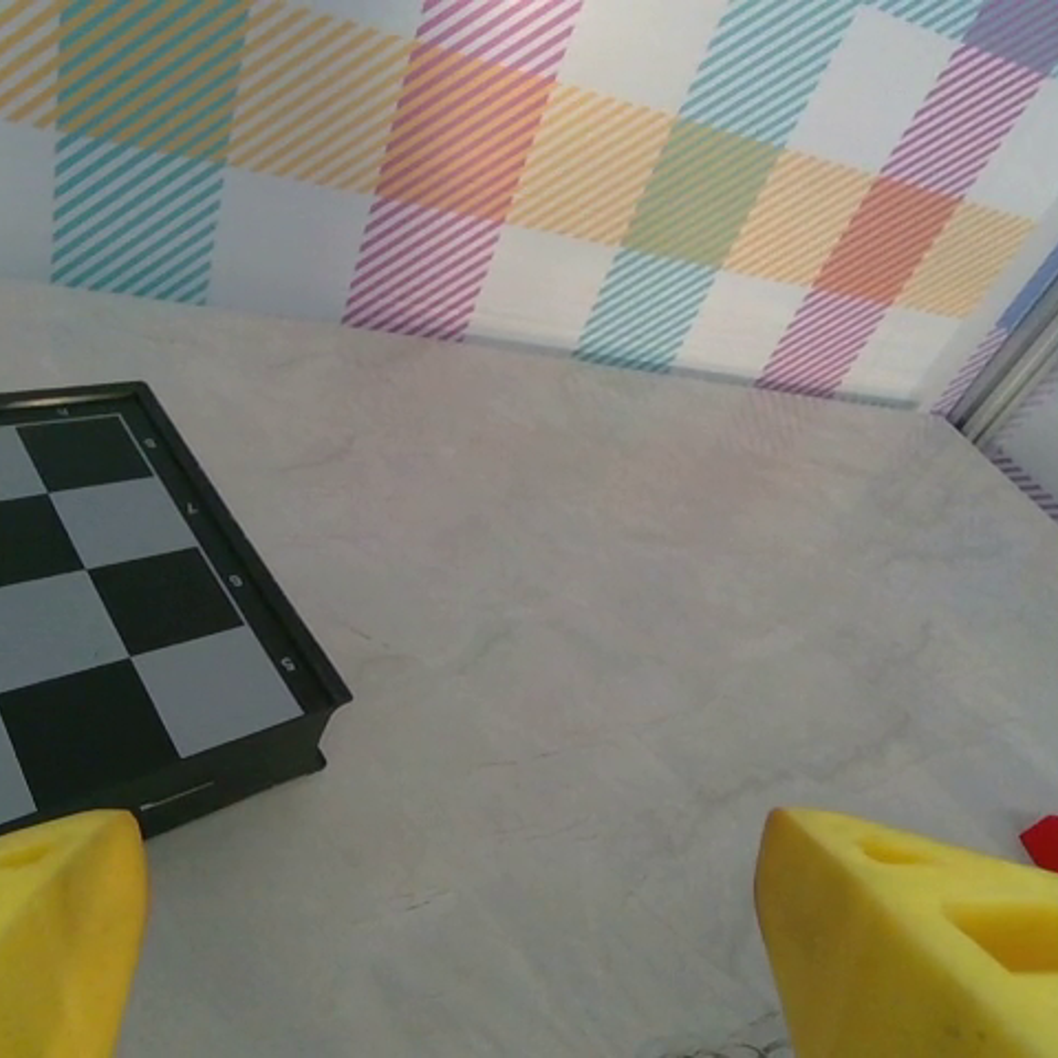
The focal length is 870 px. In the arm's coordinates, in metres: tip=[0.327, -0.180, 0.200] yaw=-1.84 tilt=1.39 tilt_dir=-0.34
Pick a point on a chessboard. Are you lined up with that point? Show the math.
Chessboard: pixel (23, 622)
Spot straight below the gripper: below the picture
Error right in the picture ~ -0.091 m
Error up in the picture ~ 0.143 m
Picture right, in the arm's axes = (cos(yaw), sin(yaw)) = (cos(-1.84), sin(-1.84)) = (-0.266, -0.964)
Picture up, in the arm's axes = (-sin(yaw), cos(yaw)) = (0.964, -0.266)
Move = error right * picture right + error up * picture up = -0.091 * (-0.266, -0.964) + 0.143 * (0.964, -0.266) = (0.162, 0.050) m
New position = tip + move = (0.327, -0.180) + (0.162, 0.050) = (0.489, -0.130) m
Distance to move = sqrt(0.162**2 + 0.050**2) = 0.170 m
Lined up (within 0.02 m)? 0.170 >= 0.02, so no
